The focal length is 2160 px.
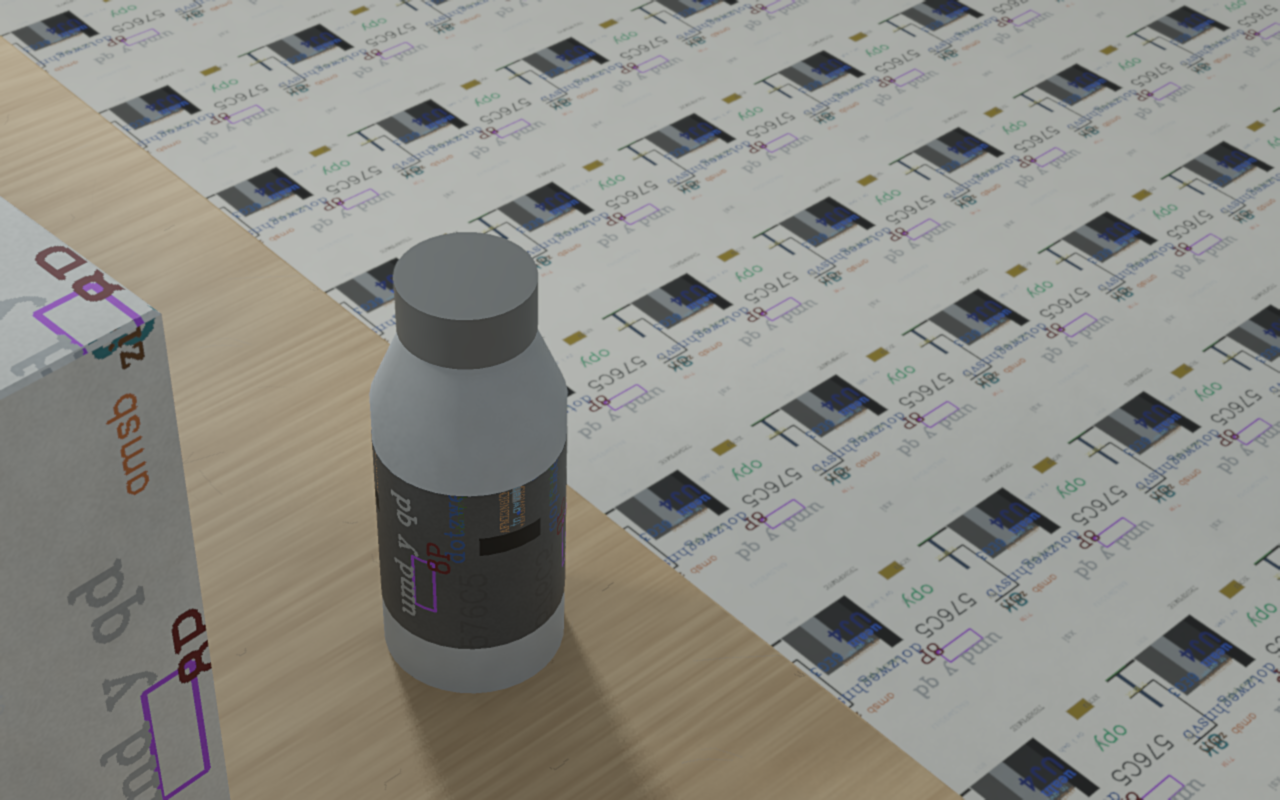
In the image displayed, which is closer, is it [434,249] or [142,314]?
[142,314]

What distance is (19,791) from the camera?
321 millimetres

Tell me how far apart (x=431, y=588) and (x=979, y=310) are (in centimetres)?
117.1

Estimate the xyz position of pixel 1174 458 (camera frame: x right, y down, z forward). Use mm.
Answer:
(369, 40, 1486)

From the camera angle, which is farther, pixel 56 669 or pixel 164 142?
pixel 164 142

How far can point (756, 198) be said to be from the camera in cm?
170.4

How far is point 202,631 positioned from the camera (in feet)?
1.102

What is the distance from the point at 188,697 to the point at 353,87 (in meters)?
1.506

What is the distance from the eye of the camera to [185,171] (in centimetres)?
170.6

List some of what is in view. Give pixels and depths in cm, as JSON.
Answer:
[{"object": "bottle", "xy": [470, 468], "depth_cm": 45.2}]

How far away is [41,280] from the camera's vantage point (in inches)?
11.76

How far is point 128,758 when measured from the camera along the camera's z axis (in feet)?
1.106

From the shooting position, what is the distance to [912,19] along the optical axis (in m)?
1.921

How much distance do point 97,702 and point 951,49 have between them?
163.7 centimetres

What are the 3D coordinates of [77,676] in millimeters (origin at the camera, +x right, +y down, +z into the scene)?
(-83, 41, 319)

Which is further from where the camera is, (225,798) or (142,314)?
(225,798)

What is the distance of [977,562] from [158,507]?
1.130 meters

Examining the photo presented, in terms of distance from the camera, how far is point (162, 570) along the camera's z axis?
0.322 metres
